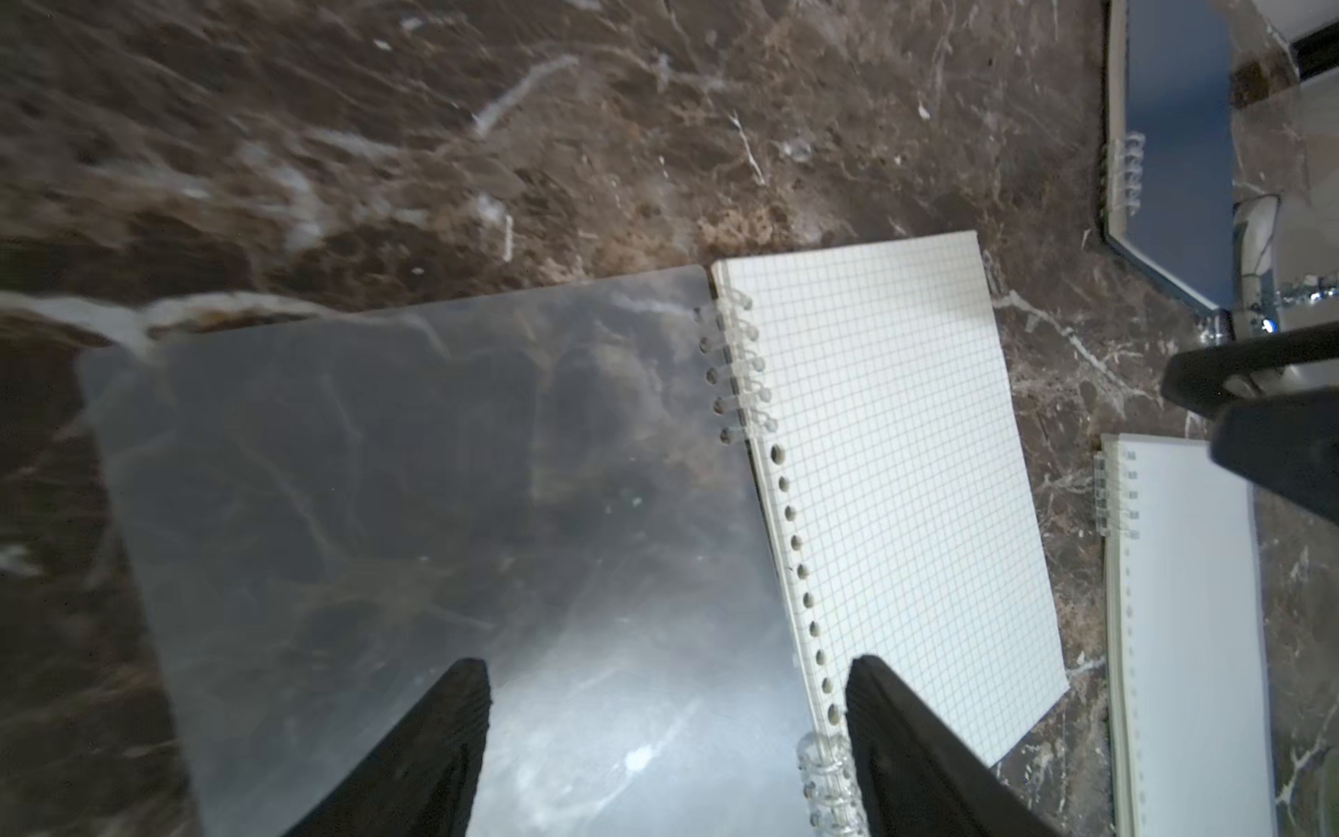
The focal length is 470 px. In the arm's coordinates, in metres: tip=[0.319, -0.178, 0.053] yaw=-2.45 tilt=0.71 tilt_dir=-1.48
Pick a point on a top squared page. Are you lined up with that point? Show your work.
Top squared page: at (909, 495)
Going straight down, the gripper lands at: (597, 618)
Gap right in the picture ≈ 0.131 m
Gap up in the picture ≈ 0.028 m
Picture right, in the arm's axes = (cos(yaw), sin(yaw)) = (cos(-2.45), sin(-2.45)) = (-0.770, -0.638)
Picture up, in the arm's axes = (-sin(yaw), cos(yaw)) = (0.638, -0.770)
Move = gap right × picture right + gap up × picture up = 0.131 × (-0.770, -0.638) + 0.028 × (0.638, -0.770) = (-0.083, -0.105) m
Target = tip + move = (0.319, -0.178) + (-0.083, -0.105) = (0.236, -0.283) m
Distance to move = √((-0.083)² + (-0.105)²) = 0.134 m
Lined up (within 0.02 m)? 0.134 ≥ 0.02, so no
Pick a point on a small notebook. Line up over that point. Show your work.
Small notebook: at (1174, 507)
Going straight down, the gripper lands at: (597, 618)
Gap right in the picture ≈ 0.346 m
Gap up in the picture ≈ 0.015 m
Picture right, in the arm's axes = (cos(yaw), sin(yaw)) = (cos(-2.45), sin(-2.45)) = (-0.770, -0.638)
Picture up, in the arm's axes = (-sin(yaw), cos(yaw)) = (0.638, -0.770)
Move = gap right × picture right + gap up × picture up = 0.346 × (-0.770, -0.638) + 0.015 × (0.638, -0.770) = (-0.257, -0.232) m
Target = tip + move = (0.319, -0.178) + (-0.257, -0.232) = (0.062, -0.410) m
Distance to move = √((-0.257)² + (-0.232)²) = 0.346 m
Already lined up (within 0.02 m)? 0.346 ≥ 0.02, so no
